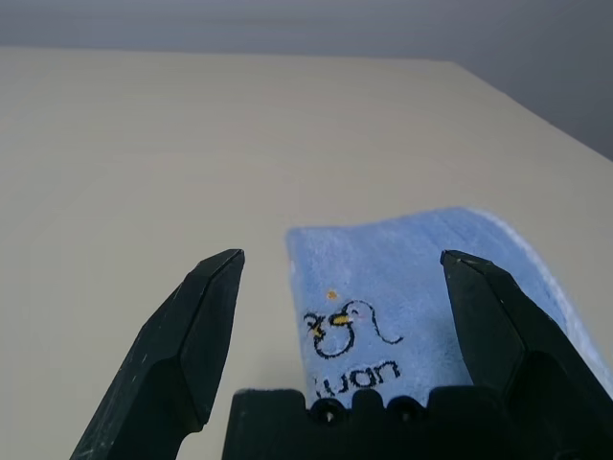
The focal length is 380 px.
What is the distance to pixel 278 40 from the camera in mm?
800

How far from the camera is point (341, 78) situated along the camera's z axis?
2.365 ft

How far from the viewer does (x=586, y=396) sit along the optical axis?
6.6 centimetres

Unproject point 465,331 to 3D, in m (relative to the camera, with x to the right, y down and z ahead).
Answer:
(0.046, 0.027, 0.104)

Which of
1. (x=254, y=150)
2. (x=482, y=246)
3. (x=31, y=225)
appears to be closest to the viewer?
(x=482, y=246)

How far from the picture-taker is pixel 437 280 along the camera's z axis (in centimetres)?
19.9

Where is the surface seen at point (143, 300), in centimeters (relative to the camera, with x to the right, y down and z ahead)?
(-9.8, 4.2, 23.3)

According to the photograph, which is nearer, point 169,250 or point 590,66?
point 169,250

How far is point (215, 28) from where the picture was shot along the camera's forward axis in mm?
783

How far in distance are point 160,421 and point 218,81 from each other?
0.68 m

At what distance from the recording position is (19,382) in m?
0.18

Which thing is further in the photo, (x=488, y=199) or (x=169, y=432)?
(x=488, y=199)

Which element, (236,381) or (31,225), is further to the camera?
(31,225)

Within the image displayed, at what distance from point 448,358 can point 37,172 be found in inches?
16.27

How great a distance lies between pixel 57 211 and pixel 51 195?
37 mm

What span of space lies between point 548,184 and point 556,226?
94 millimetres

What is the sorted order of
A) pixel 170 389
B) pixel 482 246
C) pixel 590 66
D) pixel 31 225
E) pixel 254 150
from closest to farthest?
pixel 170 389
pixel 482 246
pixel 31 225
pixel 254 150
pixel 590 66

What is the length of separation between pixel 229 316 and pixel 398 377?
0.08m

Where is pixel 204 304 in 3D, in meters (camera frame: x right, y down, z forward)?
(-0.023, 0.018, 0.091)

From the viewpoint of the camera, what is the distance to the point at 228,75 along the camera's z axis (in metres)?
0.68

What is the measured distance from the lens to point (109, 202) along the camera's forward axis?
1.096ft

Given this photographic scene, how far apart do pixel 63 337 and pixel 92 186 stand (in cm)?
19.5

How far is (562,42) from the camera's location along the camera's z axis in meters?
0.83
